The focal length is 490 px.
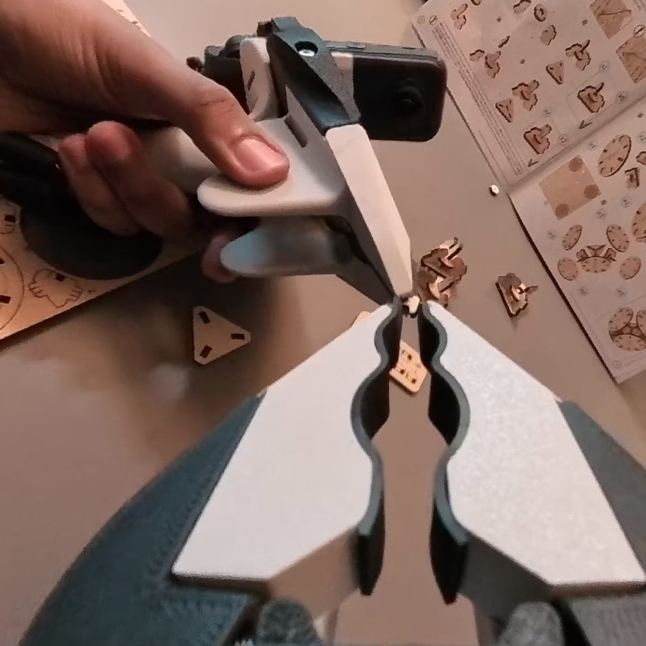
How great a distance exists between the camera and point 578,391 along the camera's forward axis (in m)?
0.34

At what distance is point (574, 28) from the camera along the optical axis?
354 millimetres

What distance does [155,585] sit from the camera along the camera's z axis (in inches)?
2.61

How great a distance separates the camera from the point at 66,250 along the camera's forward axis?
23.5 centimetres

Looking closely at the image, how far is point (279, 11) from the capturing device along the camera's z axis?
1.208ft

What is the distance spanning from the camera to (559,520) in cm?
6.5

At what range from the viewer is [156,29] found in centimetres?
31.3

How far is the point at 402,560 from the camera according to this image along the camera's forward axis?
0.24m
